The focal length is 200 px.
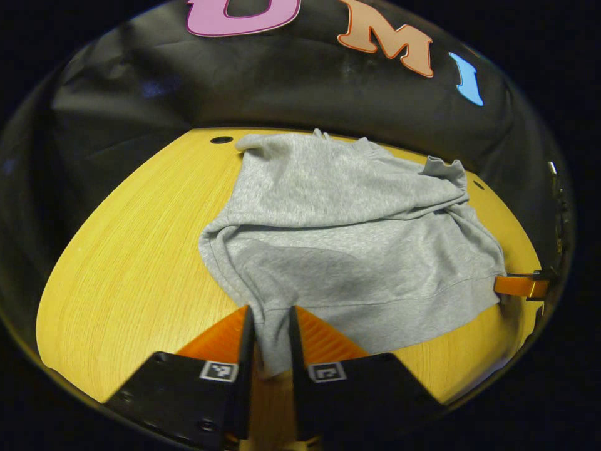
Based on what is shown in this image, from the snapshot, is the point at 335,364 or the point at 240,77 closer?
the point at 335,364

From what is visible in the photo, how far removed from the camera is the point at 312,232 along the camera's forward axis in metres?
0.206

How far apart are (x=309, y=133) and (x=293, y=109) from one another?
8.7 cm

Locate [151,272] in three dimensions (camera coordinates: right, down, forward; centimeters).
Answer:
(-14.0, 5.1, 14.8)

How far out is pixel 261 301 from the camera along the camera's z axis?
0.460ft

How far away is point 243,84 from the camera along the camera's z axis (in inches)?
14.31

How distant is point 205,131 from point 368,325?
1.909 feet

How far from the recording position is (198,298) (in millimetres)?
141

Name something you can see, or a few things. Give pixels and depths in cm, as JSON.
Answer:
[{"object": "grey fleece sweatshirt", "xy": [349, 232], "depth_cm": 21.3}]

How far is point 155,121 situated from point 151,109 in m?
0.045

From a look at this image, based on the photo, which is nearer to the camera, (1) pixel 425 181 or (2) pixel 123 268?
(2) pixel 123 268

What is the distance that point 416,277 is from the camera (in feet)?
0.564

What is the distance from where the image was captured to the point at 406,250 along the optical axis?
19.9 cm

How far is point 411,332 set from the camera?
0.435ft

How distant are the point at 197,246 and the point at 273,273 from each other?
0.086 m

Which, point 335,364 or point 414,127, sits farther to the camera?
point 414,127

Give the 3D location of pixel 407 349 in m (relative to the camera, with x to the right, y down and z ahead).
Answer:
(0.102, 0.124, 0.128)

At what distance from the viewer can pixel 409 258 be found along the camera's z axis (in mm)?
192
